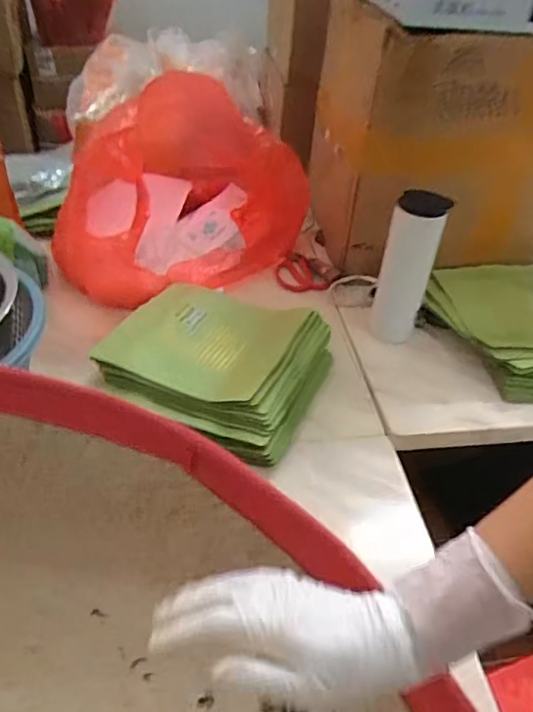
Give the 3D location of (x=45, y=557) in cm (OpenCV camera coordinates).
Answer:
(-20.6, 18.8, 52.7)

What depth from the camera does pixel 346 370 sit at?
0.802 m

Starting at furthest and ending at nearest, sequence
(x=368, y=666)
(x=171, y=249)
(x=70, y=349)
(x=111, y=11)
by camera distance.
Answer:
(x=111, y=11)
(x=171, y=249)
(x=70, y=349)
(x=368, y=666)

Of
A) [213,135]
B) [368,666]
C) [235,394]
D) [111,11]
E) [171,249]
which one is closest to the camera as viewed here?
[368,666]

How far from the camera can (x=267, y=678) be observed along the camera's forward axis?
33.0 cm

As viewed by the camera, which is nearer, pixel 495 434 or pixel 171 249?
pixel 495 434

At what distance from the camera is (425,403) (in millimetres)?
777

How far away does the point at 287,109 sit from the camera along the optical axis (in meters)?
1.164

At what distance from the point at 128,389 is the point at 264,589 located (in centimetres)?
38.5

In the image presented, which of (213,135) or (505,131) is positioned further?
(213,135)

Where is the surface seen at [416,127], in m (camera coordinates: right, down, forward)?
(0.210, -0.320, 0.789)

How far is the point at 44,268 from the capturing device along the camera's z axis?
2.838ft

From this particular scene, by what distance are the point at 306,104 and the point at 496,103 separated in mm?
476

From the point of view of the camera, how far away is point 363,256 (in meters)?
0.933

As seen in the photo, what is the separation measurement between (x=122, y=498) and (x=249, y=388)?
9.65 inches

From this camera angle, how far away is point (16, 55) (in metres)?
2.124

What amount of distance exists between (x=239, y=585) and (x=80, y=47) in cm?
228.6

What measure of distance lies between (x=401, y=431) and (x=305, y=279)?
34.6 centimetres

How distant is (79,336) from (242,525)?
16.78 inches

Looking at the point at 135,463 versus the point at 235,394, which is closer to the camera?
the point at 135,463

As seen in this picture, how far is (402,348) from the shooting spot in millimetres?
870

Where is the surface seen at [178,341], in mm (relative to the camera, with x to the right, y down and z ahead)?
(-118, -19, 760)

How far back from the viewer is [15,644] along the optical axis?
0.491 metres
